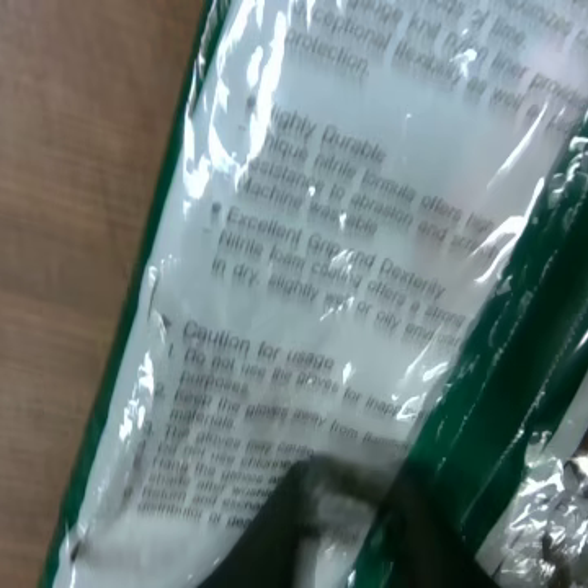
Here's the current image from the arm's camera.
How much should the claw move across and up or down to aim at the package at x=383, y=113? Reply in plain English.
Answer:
The move is 0.2 in right and 2.5 in up.
